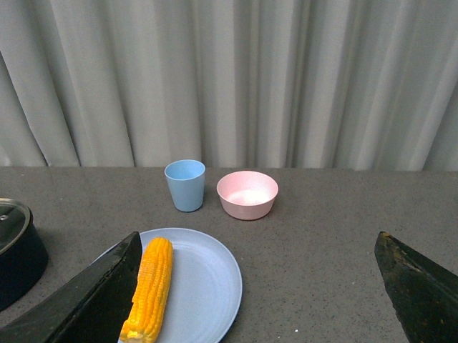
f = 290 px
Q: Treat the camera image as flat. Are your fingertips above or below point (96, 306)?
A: Above.
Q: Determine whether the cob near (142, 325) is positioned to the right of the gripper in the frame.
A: No.
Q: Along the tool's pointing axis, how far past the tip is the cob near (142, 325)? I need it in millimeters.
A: 111 millimeters.
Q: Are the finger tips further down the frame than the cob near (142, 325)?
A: No.
